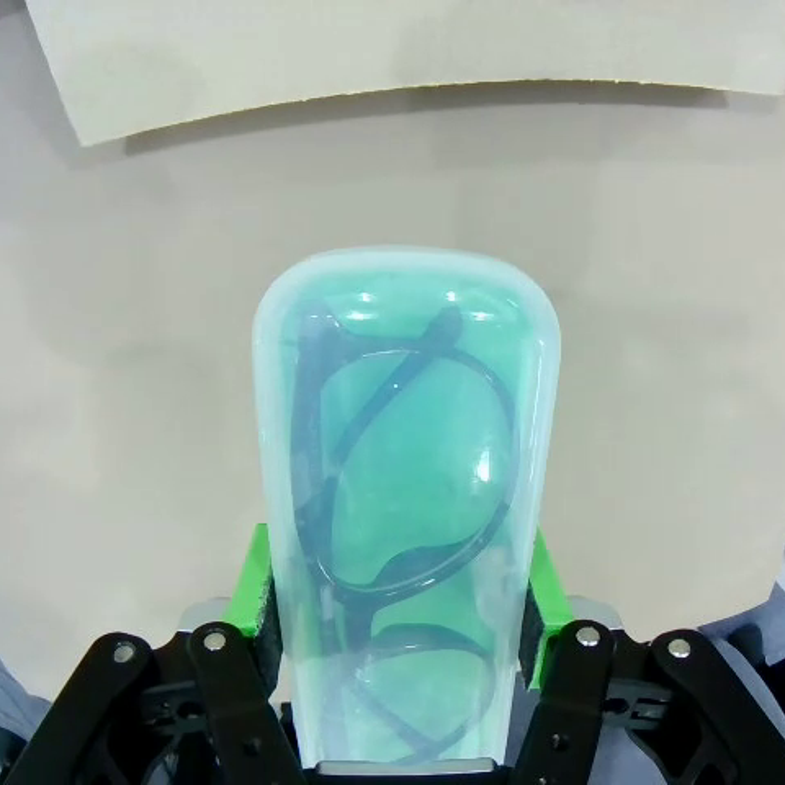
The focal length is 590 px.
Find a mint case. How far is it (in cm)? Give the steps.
Position in the image: (401, 493)
Opposite edges: (269, 506), (537, 506)
Span in the image = 537 − 269 = 268 px
Actual span ≈ 5.6 cm
Depth = focal length × actual span ÷ span in the image = 590 × 5.6 ÷ 268 = 12.3 cm
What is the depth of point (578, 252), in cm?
28.2
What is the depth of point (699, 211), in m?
0.281
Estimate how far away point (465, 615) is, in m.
0.125
